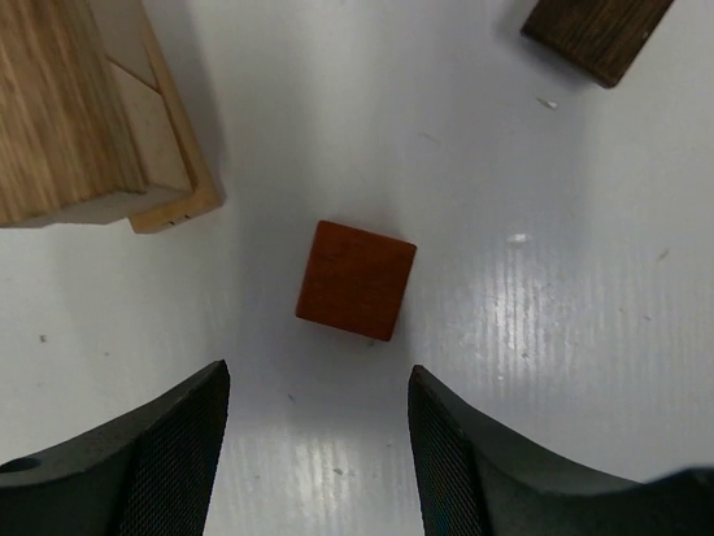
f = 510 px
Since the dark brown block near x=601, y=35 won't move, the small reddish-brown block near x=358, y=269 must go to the right in the image to meet it.
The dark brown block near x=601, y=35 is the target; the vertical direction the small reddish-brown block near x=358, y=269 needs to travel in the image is up.
